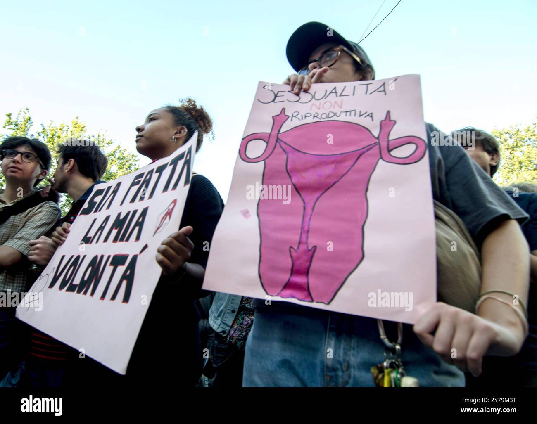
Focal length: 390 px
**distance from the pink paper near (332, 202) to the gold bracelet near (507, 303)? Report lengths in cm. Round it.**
34 centimeters

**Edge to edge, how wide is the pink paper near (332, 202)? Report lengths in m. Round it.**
0.46 meters

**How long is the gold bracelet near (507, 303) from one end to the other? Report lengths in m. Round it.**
0.08 meters

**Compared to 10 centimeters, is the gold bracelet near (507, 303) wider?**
no

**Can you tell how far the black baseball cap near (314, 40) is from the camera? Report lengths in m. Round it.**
1.07 meters

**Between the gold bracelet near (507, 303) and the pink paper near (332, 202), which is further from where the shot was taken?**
the pink paper

